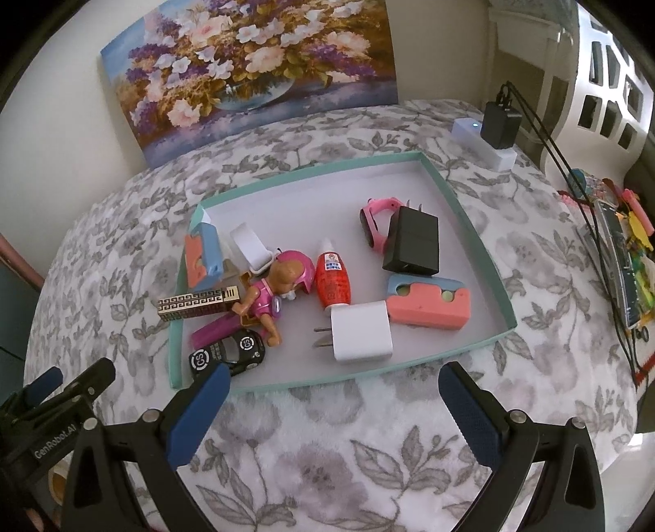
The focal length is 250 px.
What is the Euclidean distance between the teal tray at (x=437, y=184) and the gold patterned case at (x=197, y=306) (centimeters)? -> 27.9cm
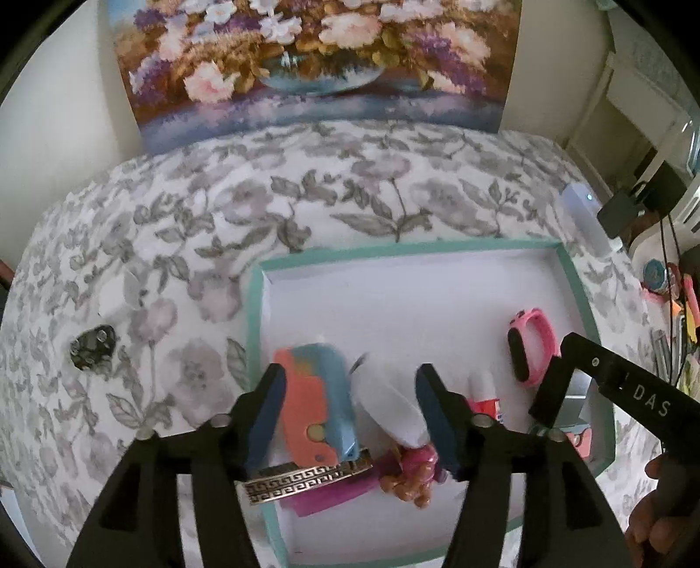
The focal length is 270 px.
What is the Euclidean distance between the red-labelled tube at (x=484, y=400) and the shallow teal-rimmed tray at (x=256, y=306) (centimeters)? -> 17.8cm
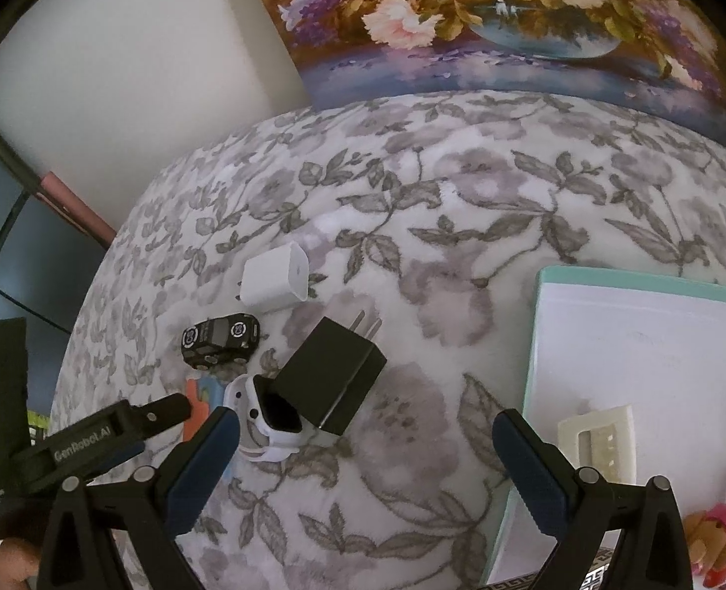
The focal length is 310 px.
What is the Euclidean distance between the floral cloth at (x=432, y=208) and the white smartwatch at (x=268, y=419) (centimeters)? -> 17.3cm
